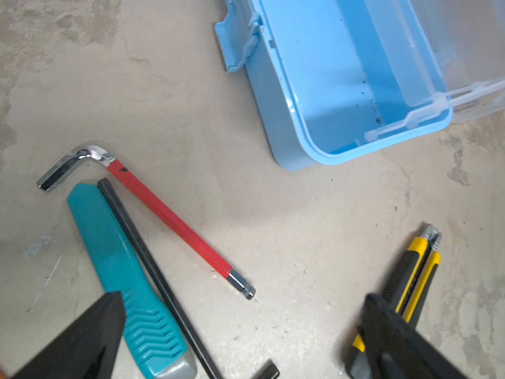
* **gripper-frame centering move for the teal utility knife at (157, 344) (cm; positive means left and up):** (6, -11)
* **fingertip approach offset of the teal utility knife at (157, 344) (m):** 0.05
